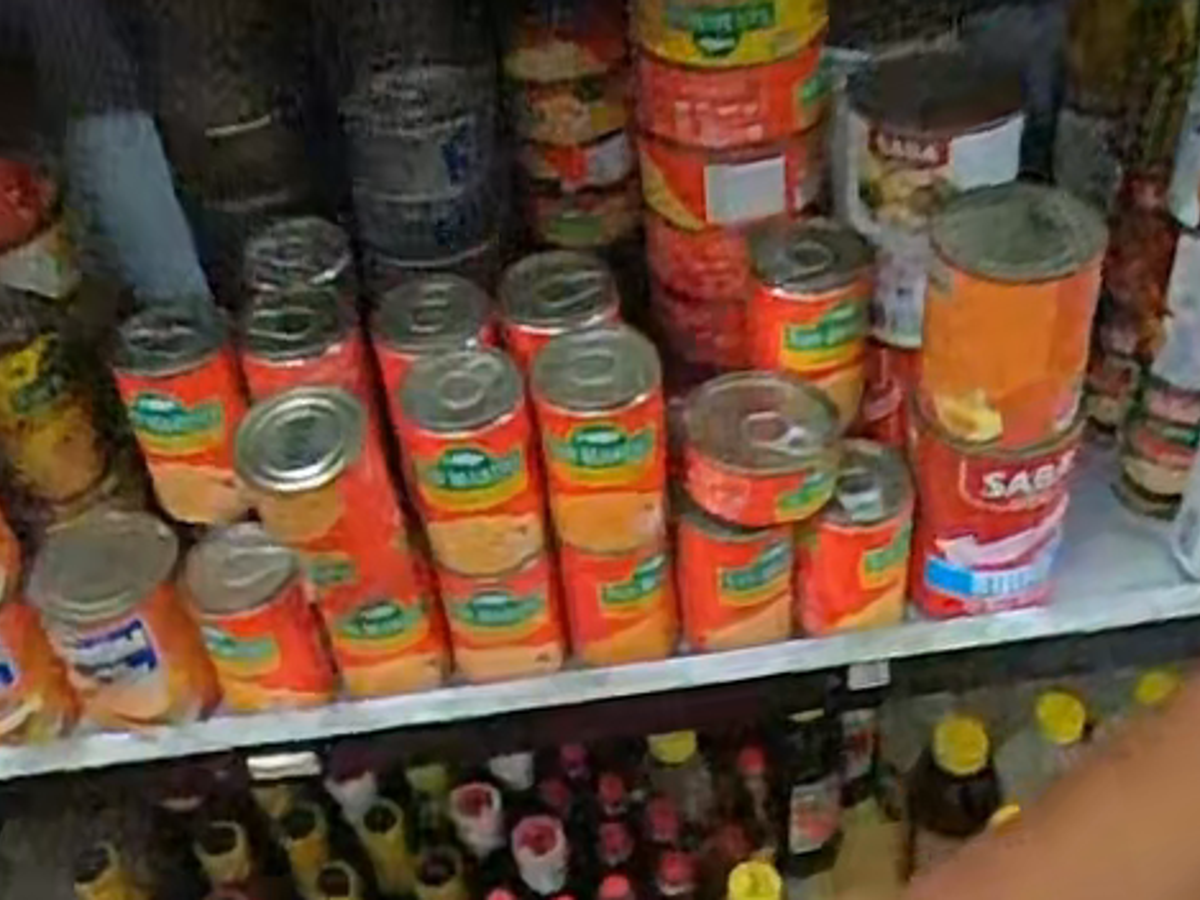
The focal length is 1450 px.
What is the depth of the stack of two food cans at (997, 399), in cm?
61.9
